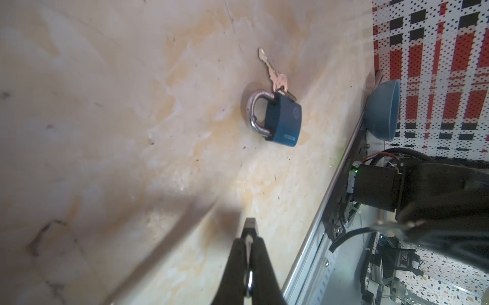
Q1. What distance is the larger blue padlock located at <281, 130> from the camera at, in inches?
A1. 5.5

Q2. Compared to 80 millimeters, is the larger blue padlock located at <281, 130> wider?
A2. No.

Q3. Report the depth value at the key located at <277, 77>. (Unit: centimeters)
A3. 14.9

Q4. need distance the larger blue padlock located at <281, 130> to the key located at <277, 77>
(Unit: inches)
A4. 1.8

